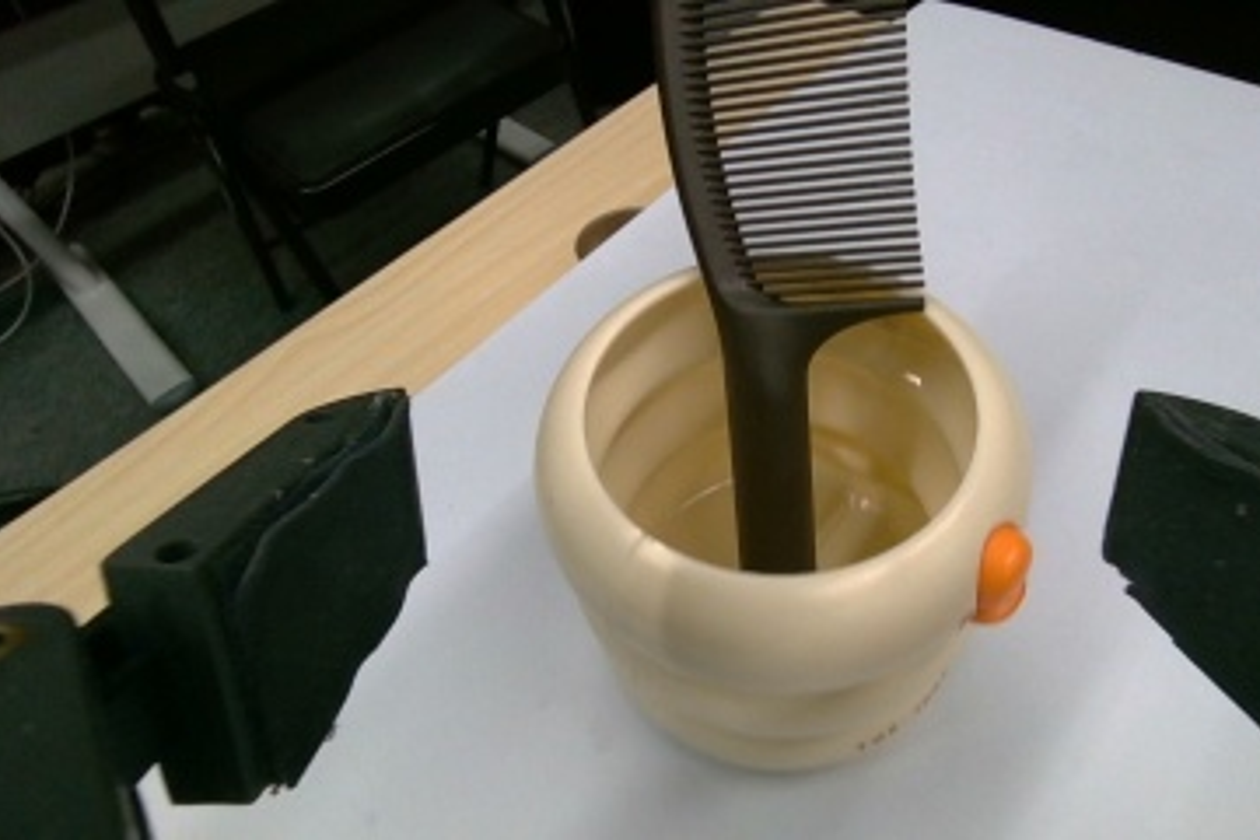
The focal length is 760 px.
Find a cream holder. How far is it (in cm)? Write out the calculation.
Pixel: (778, 666)
Edge pixels: (541, 497), (1027, 555)
Span in the image = sqrt((1027 - 541)**2 + (555 - 497)**2) = 489 px
Real span ~ 9.2 cm
Distance = focal length * real span / span in the image = 760 * 9.2 / 489 = 14.3 cm
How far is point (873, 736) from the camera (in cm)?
18.3
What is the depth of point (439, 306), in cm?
35.1
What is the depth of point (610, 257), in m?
0.329
